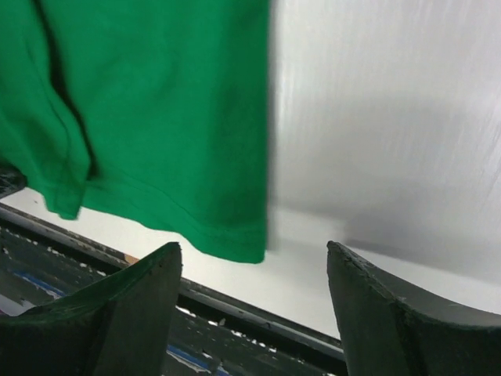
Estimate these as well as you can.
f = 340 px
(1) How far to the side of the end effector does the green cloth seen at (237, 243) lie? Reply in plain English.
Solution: That's 0.8 centimeters left.
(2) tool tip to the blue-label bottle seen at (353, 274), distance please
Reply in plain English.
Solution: The camera can't see the blue-label bottle from here.
